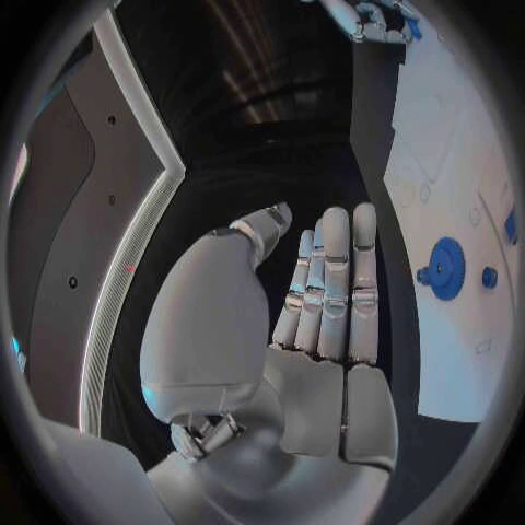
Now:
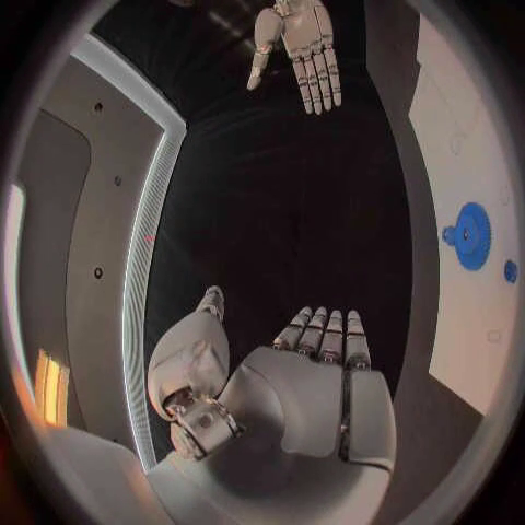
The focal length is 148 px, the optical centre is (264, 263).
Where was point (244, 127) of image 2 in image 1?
[237, 188]
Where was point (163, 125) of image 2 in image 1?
[165, 164]
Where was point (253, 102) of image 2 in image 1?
[248, 164]
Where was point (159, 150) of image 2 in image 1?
[156, 184]
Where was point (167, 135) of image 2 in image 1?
[167, 174]
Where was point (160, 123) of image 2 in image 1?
[162, 160]
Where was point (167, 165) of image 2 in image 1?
[161, 202]
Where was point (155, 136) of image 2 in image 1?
[156, 171]
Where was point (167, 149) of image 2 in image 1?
[164, 188]
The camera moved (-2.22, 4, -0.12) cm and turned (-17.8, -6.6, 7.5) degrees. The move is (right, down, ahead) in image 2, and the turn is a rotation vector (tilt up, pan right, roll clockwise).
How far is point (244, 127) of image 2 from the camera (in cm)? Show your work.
In image 1: (237, 188)
Lens distortion: too large to triangulate
Depth by eye ≈ 74.9 cm
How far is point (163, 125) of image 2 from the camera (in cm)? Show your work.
In image 1: (165, 164)
Lens distortion: too large to triangulate
Depth by eye ≈ 105.2 cm
